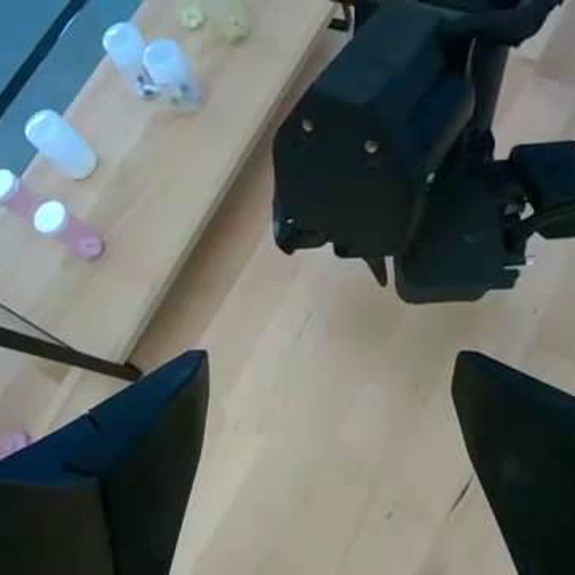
In standard pixel coordinates, does the white-topped bottle located at (166, 63) have a smaller x-coordinate than the small whitish medicine bottle located at (56, 138)? -> no
Scanning the picture left to right like English text, which would you reach first, the white-topped bottle located at (166, 63) or the small whitish medicine bottle located at (56, 138)? -> the small whitish medicine bottle
